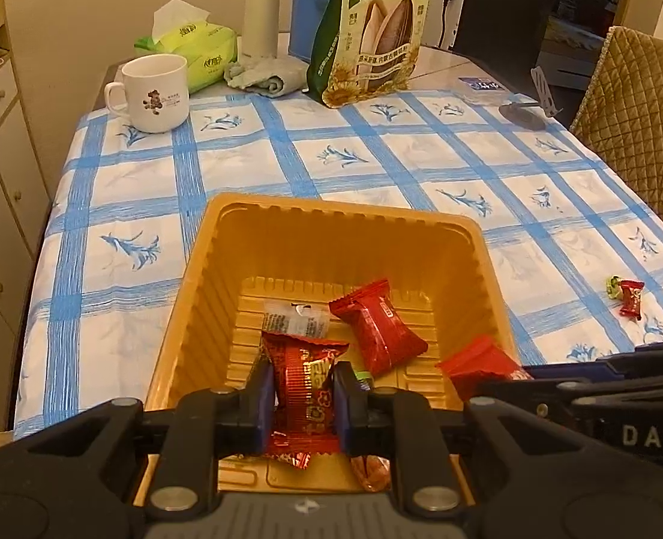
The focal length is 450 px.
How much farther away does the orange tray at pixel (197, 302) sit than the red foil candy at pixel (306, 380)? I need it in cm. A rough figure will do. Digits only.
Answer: 12
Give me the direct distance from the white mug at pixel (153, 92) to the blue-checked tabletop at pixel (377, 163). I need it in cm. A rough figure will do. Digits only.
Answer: 28
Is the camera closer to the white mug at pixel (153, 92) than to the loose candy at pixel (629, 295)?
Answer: No
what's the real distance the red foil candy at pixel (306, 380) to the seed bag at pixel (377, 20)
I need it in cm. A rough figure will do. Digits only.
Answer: 55
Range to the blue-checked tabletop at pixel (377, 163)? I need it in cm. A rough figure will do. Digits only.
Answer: 51
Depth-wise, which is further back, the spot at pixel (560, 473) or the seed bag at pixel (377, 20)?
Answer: seed bag at pixel (377, 20)
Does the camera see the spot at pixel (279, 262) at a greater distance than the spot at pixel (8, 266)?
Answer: No
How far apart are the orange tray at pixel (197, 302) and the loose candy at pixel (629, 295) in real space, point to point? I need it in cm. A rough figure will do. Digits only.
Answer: 40
